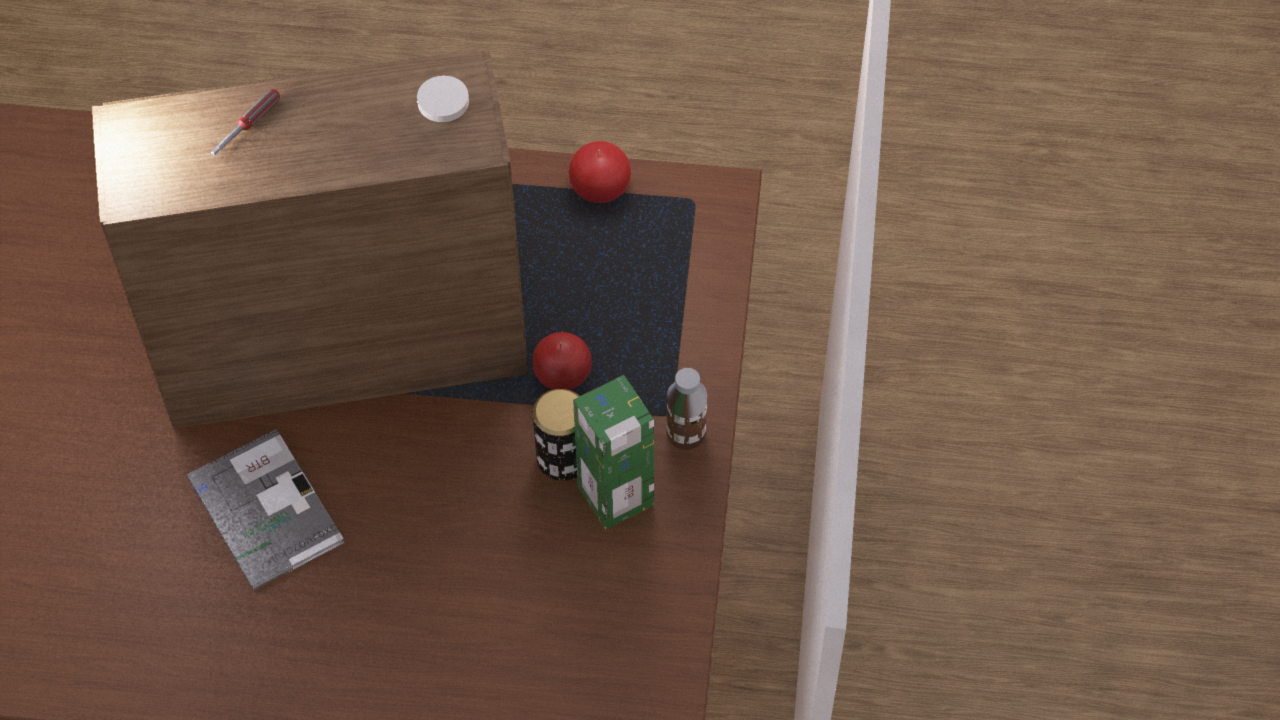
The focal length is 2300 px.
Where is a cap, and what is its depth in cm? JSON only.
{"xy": [443, 98], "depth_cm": 261.2}
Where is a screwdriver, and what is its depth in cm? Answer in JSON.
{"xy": [251, 117], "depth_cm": 259.5}
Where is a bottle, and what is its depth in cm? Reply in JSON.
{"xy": [686, 410], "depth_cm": 282.1}
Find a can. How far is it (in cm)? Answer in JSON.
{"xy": [555, 434], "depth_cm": 277.7}
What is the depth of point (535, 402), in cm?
280.2
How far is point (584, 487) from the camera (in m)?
2.844
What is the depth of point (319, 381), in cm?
288.6
